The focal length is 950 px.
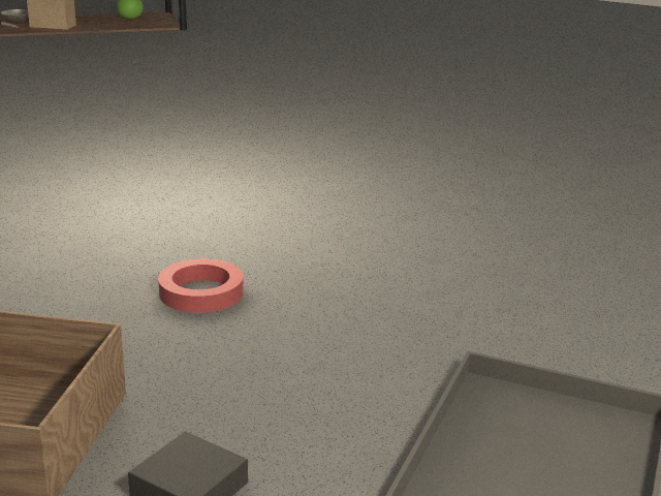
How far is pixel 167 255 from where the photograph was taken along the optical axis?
54.02 inches

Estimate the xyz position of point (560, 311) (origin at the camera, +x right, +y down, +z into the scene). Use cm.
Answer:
(30.4, 8.4, 124.7)

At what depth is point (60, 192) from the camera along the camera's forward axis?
158.5 centimetres

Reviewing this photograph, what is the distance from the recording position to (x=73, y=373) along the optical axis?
104.0 cm

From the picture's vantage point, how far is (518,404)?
3.411 feet

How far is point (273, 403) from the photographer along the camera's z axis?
103.5cm

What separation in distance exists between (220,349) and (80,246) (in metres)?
0.371

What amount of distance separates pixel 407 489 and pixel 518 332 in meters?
0.356

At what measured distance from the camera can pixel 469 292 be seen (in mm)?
1290

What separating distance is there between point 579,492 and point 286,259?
1.954 feet

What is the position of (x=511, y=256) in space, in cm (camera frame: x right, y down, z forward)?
(26.9, 1.3, 140.1)

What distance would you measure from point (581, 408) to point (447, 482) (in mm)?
209

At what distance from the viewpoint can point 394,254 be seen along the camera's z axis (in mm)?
1396

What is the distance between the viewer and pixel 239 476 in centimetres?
89.3

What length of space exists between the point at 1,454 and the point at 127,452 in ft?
0.446

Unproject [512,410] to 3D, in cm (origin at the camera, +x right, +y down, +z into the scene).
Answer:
(19.9, 17.7, 102.8)

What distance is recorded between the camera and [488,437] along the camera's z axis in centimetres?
98.2

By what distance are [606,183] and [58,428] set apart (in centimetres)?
115.0
